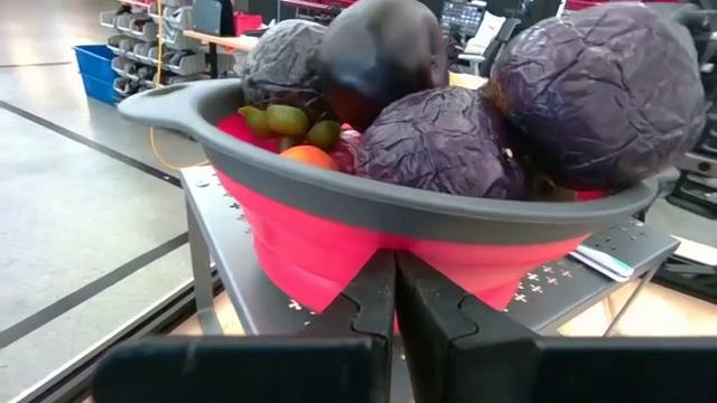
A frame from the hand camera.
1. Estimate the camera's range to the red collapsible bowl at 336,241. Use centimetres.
12.0 centimeters.
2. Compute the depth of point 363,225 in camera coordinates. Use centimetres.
10.9 centimeters.
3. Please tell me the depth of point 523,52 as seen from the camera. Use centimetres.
12.9 centimeters.
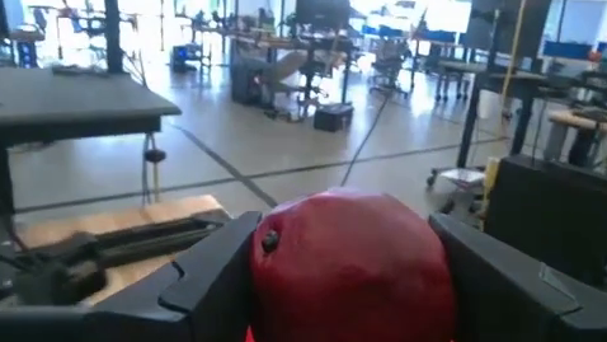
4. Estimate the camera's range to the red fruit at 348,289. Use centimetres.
7.8 centimeters.
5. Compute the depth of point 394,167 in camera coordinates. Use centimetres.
370.0 centimeters.
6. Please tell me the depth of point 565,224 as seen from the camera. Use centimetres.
209.7 centimeters.
